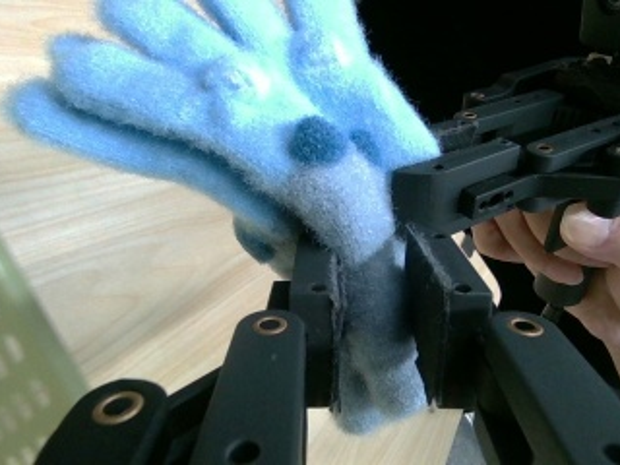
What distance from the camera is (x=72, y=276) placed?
217 millimetres

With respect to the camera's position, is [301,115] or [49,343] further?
[49,343]

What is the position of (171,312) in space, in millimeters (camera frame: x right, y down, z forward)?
(-77, 45, 241)

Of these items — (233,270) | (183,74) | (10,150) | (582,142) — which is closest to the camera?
(183,74)

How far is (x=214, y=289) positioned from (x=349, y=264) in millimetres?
194

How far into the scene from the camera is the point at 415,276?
0.280 ft

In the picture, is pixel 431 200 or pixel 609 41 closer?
pixel 431 200

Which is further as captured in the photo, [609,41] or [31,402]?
[609,41]

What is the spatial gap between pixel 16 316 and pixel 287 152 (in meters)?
0.10

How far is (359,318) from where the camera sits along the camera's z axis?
0.09m

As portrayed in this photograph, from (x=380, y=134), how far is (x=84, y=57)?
0.06 m

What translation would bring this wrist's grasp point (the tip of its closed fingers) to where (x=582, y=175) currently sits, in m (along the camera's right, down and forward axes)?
(0.063, -0.024, 0.006)

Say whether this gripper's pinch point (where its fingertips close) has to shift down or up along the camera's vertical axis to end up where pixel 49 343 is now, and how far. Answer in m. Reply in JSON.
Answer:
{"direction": "down", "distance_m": 0.024}

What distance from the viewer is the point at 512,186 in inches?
4.75

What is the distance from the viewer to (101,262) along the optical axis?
9.03 inches

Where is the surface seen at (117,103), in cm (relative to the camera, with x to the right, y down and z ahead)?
(-3.6, -2.4, 8.1)

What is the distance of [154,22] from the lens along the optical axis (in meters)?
0.09

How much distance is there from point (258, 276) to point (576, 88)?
0.705 ft

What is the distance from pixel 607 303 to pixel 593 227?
70mm

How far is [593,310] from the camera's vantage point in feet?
0.62

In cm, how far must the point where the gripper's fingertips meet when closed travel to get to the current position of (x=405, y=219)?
1.5

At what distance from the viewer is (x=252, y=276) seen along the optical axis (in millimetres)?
292

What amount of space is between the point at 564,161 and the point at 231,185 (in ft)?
0.32

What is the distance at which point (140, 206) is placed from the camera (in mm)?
261

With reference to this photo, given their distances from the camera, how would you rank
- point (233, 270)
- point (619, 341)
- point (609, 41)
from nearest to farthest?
point (609, 41) → point (619, 341) → point (233, 270)

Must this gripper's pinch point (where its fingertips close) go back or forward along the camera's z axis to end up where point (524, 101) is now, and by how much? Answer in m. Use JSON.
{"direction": "forward", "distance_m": 0.042}

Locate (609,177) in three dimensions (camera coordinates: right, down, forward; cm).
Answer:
(8.7, -1.6, 11.6)
